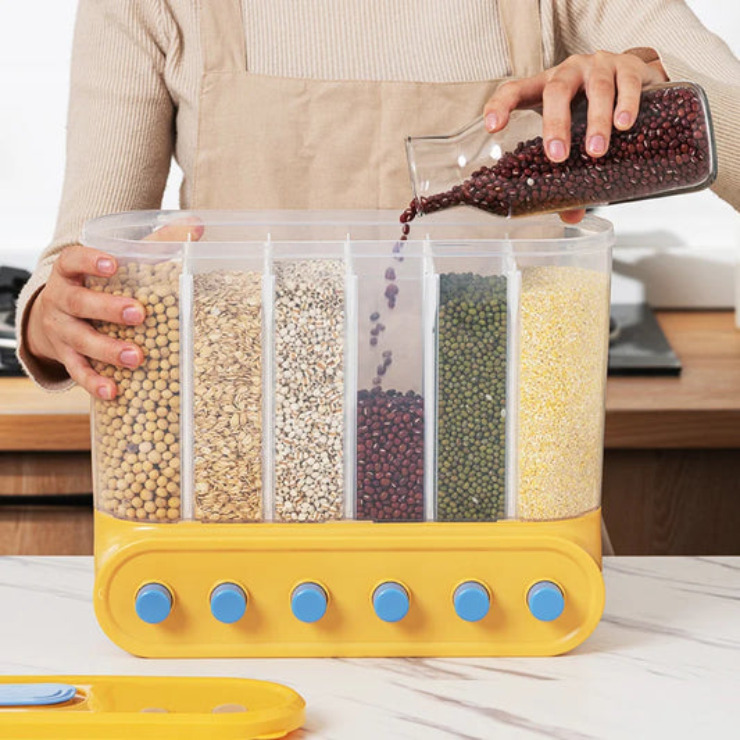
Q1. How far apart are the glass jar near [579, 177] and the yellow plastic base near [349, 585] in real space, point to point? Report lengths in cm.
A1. 32.9 centimetres

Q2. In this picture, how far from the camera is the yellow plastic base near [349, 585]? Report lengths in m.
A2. 1.194 metres

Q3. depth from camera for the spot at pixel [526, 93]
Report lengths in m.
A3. 1.262 metres

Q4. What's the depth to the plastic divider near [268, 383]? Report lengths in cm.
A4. 118.3 centimetres

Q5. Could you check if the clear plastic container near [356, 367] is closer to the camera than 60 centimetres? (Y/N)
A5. N

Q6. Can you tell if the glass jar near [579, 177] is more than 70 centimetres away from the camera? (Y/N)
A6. Y

